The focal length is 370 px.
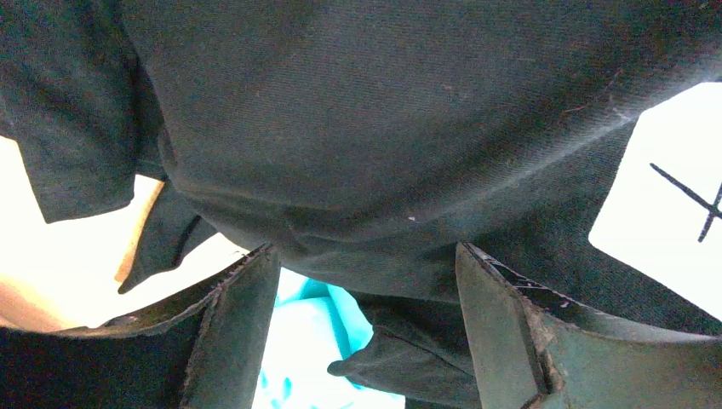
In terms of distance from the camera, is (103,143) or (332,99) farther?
(103,143)

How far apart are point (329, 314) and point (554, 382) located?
0.203 m

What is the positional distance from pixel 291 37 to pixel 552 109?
3.01 inches

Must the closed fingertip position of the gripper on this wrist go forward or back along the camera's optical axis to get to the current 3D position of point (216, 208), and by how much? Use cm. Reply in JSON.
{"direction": "forward", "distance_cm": 2.8}

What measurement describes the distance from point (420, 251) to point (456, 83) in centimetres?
7.0

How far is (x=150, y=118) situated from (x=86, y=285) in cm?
9.8

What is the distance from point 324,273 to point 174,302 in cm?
9.0

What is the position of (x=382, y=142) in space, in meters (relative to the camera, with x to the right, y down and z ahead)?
(0.005, -0.020, 0.118)

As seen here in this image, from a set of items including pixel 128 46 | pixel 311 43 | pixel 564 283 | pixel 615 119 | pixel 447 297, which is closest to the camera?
pixel 615 119

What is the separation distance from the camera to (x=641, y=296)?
0.116m

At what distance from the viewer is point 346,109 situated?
0.376 feet

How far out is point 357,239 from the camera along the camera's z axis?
14.5 centimetres

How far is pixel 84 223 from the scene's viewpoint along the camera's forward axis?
19.4 centimetres

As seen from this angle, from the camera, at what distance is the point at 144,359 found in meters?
0.057

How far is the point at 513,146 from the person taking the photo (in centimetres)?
9.9

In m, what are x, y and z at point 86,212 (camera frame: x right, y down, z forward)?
(-0.139, 0.004, 0.180)

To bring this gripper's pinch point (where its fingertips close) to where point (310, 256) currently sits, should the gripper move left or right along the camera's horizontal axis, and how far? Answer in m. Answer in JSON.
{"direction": "left", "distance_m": 0.026}

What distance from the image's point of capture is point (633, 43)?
7.8 centimetres

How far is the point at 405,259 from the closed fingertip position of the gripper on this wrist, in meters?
0.016

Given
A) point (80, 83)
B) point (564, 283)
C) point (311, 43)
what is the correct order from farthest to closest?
point (80, 83)
point (564, 283)
point (311, 43)

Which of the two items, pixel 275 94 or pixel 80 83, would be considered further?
pixel 80 83

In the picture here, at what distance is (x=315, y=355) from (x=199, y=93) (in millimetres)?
175

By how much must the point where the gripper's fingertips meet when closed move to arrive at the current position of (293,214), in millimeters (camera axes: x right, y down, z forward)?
(-32, -15, 10)

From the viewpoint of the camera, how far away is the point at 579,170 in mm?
108

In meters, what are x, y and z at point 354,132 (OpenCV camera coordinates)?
(-0.004, -0.023, 0.118)

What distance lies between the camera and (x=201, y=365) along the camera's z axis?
0.253ft

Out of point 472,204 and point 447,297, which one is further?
point 447,297
